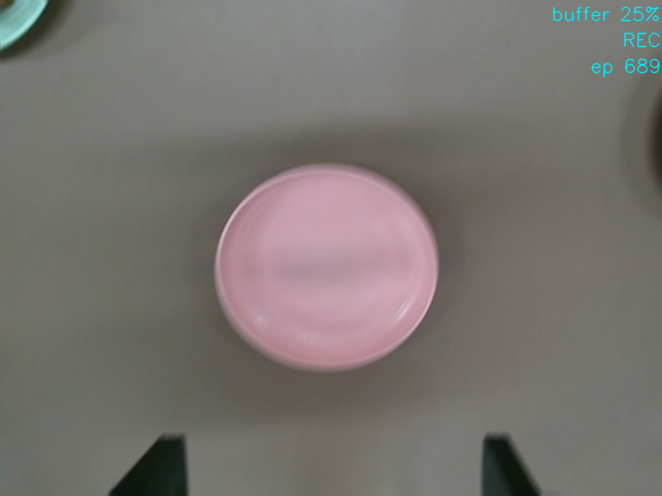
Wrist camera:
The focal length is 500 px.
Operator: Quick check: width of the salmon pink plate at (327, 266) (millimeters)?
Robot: 199
